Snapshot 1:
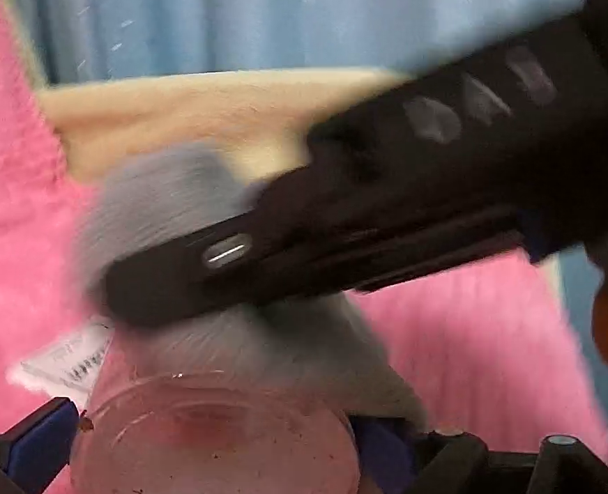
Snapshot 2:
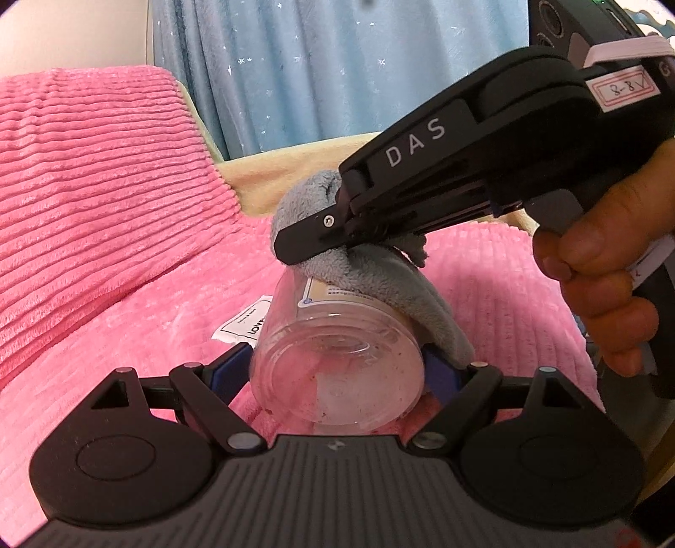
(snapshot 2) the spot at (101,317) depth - 33.0 cm
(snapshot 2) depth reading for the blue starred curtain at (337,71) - 60.5 cm
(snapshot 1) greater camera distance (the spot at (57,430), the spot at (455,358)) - the spot at (455,358)
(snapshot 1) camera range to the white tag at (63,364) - 24.8 cm
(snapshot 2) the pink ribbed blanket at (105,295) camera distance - 34.6 cm
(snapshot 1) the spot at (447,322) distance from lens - 33.2 cm
